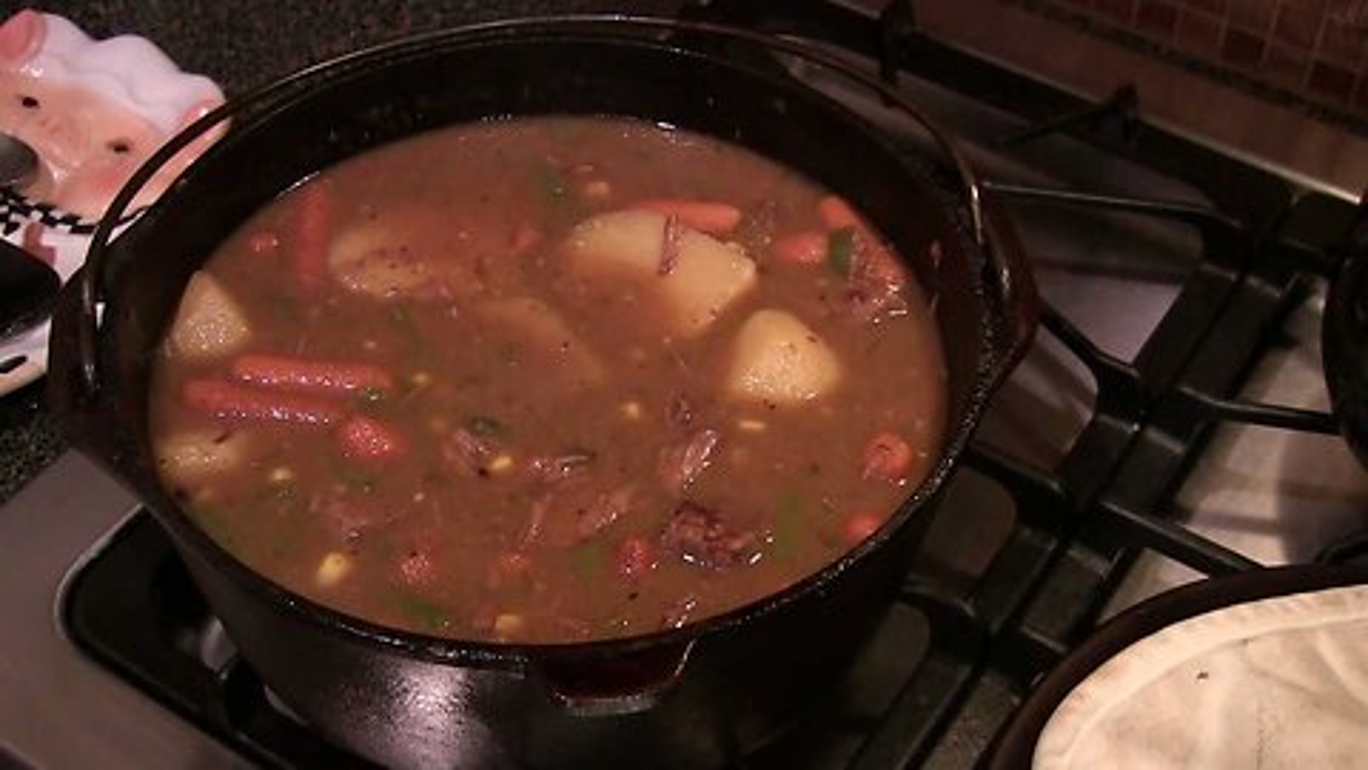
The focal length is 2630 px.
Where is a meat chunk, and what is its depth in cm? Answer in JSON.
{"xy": [708, 540], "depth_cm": 79.2}
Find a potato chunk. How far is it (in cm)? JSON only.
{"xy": [682, 280], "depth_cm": 88.7}
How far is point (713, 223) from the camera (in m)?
0.906
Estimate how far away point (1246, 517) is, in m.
0.877
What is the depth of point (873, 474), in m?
0.819
